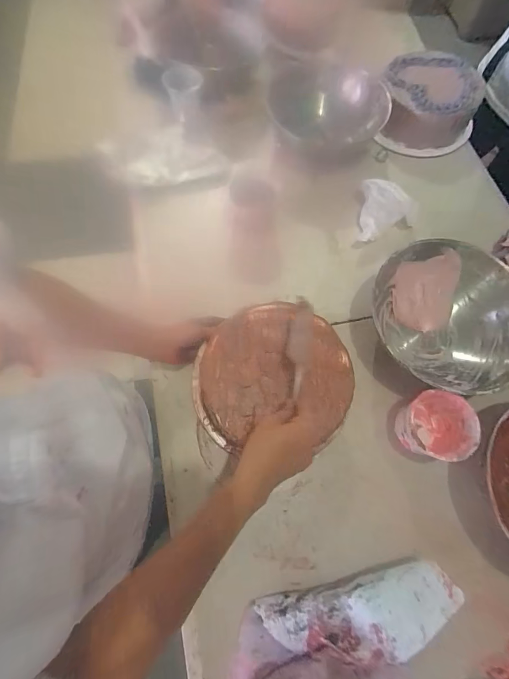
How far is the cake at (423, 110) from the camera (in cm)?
70.2
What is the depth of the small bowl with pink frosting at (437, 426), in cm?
47.9
